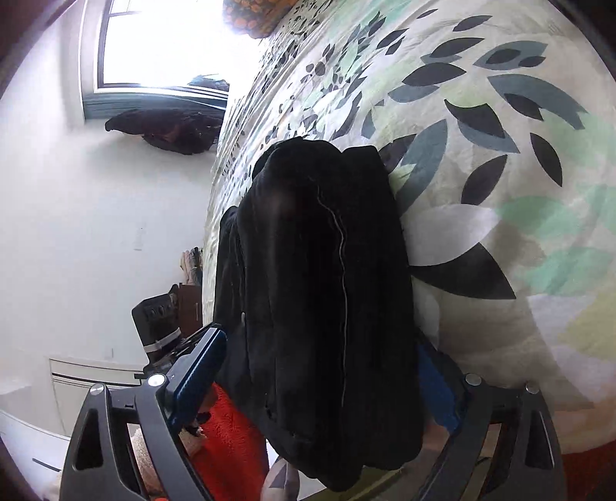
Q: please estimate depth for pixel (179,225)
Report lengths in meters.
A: I'd estimate 2.070 m.
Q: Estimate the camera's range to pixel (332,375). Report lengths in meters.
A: It's roughly 0.106 m from the lens.
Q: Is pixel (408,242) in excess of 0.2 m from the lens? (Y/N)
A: N
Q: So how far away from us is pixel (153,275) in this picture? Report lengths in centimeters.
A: About 183.8 cm from the camera.
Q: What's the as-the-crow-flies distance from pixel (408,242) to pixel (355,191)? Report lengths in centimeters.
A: Estimated: 3.7 cm.
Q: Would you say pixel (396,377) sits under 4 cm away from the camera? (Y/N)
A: N
